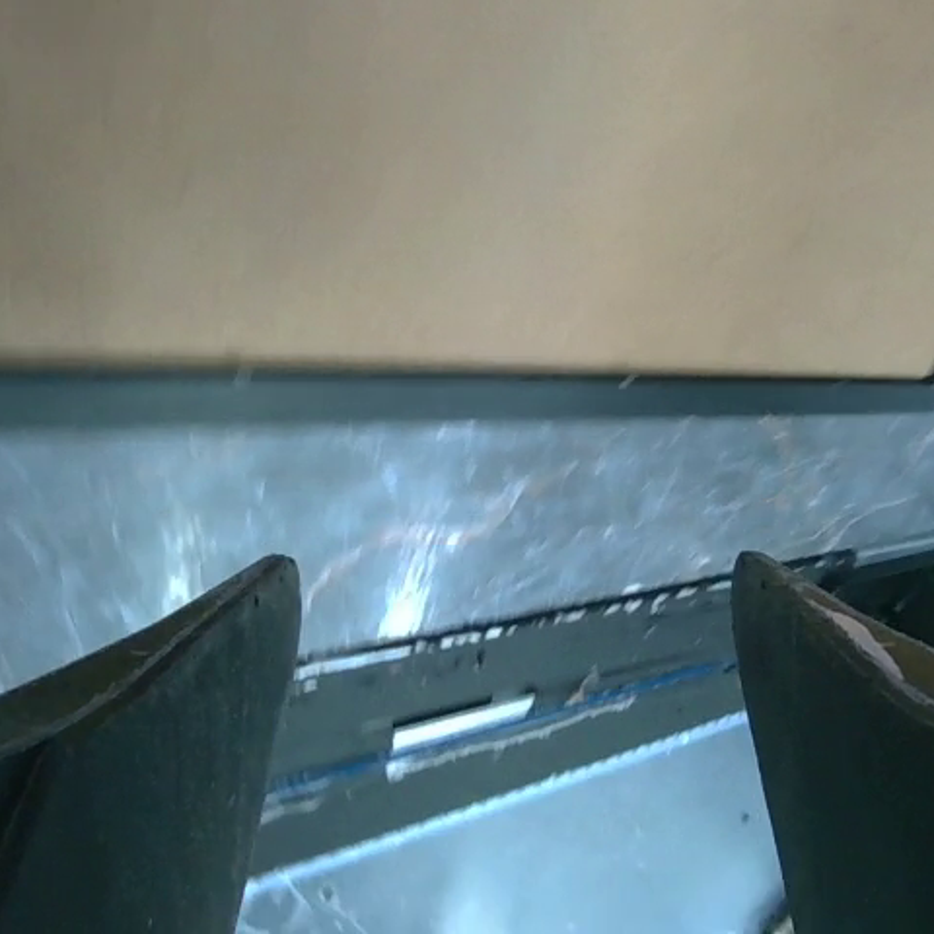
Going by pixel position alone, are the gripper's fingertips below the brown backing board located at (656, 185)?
Yes
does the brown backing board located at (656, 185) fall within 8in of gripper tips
Yes
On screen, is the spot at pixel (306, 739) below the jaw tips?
Yes
